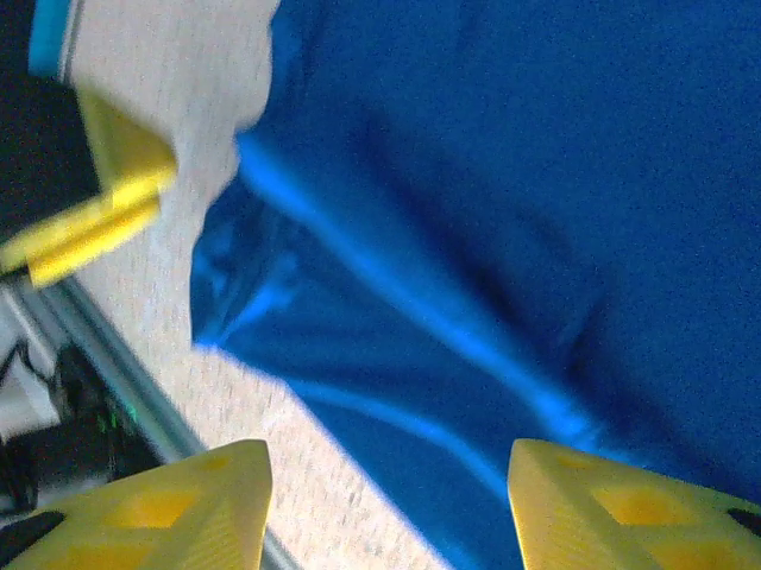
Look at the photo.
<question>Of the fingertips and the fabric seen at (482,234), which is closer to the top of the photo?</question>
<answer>the fabric seen at (482,234)</answer>
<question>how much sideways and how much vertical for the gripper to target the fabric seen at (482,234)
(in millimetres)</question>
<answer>right: 39 / up: 7</answer>
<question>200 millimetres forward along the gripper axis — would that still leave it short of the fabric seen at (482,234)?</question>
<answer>no</answer>
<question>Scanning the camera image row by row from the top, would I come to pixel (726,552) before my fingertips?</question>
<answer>no</answer>
